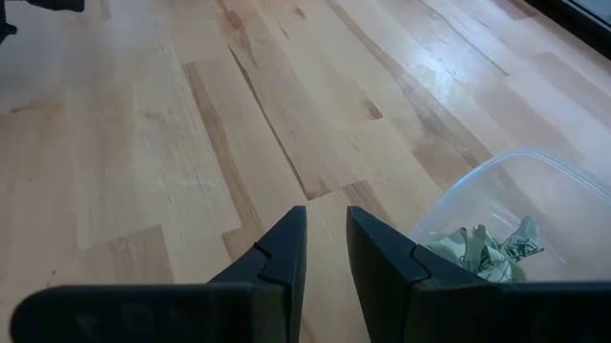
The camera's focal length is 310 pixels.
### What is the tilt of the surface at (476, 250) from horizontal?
11°

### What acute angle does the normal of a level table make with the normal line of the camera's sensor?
33°

